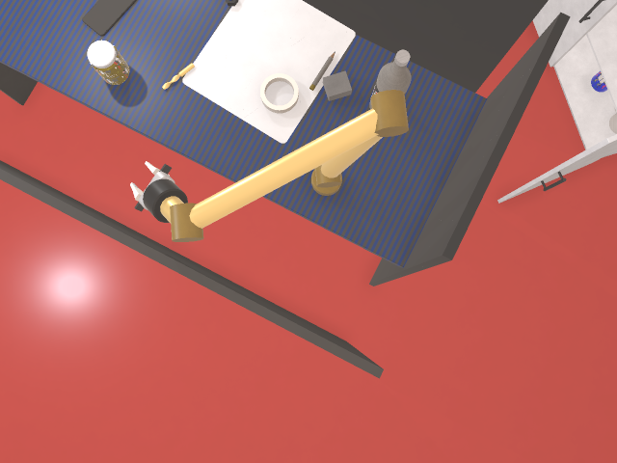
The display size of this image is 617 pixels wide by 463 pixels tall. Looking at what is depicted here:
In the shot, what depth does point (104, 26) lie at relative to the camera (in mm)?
1562

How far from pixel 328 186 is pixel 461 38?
800 millimetres

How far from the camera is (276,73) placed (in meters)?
1.531

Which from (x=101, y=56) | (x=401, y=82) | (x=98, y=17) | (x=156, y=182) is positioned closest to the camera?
(x=156, y=182)

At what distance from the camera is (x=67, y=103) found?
7.701 feet

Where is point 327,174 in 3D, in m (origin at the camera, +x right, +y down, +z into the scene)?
(0.044, -0.133, 1.366)

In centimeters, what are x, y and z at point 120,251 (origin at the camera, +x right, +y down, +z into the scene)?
(-72.3, 7.6, 227.1)

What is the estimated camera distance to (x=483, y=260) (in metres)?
2.276

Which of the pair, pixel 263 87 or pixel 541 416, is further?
pixel 541 416

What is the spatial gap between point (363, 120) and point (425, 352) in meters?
1.422

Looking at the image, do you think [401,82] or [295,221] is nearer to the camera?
[401,82]

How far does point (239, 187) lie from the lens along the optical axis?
106.5 centimetres

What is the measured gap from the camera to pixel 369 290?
2258mm

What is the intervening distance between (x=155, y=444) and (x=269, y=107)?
136.8 centimetres

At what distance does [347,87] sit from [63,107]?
1364 mm

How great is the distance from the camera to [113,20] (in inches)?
61.59

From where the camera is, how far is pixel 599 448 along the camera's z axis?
7.176ft

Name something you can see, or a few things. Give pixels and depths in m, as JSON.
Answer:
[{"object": "block", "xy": [336, 86], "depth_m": 1.517}]
